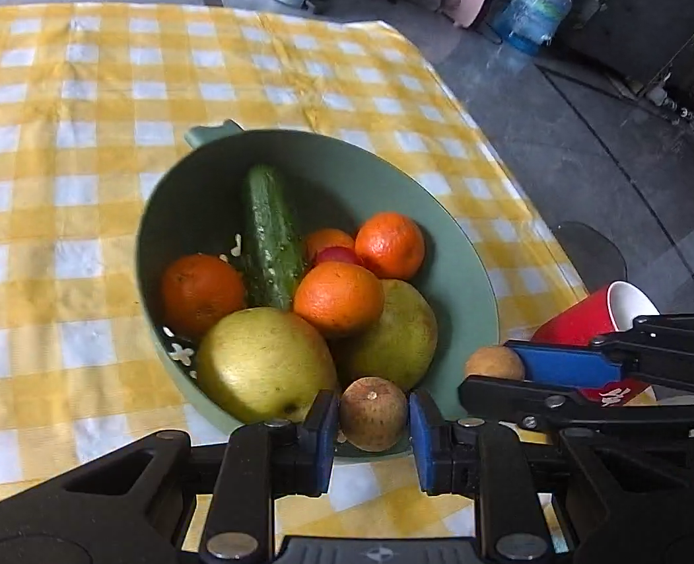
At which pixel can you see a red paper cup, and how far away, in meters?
(594, 316), 0.320 meters

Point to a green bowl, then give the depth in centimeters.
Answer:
[461,267], 29.8 centimeters

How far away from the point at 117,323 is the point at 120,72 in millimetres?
243

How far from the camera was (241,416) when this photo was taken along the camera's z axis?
0.19 metres

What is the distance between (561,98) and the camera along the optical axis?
2.03 m

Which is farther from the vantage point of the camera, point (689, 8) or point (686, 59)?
point (686, 59)

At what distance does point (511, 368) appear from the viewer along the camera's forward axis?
0.653ft

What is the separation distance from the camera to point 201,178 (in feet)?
0.83

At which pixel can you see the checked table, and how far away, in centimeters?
[12,141], 28.8 centimeters

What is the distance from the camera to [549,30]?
208.8cm

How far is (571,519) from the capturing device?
8.0cm

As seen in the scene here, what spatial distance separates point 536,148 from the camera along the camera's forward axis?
1.57 meters

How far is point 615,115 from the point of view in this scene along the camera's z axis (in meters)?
2.37

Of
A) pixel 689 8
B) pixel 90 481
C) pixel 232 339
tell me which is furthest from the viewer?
pixel 689 8

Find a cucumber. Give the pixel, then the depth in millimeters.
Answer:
(271, 235), 266 millimeters

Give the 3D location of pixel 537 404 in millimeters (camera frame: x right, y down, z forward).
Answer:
(69, 45, 166)

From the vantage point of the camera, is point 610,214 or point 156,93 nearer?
point 156,93

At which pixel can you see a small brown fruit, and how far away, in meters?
[374,423], 0.145 meters

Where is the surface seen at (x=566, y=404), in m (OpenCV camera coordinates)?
(0.076, 0.043, 0.156)

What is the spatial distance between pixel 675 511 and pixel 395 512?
227 millimetres

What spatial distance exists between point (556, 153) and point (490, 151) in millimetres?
1277

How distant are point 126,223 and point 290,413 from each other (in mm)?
180
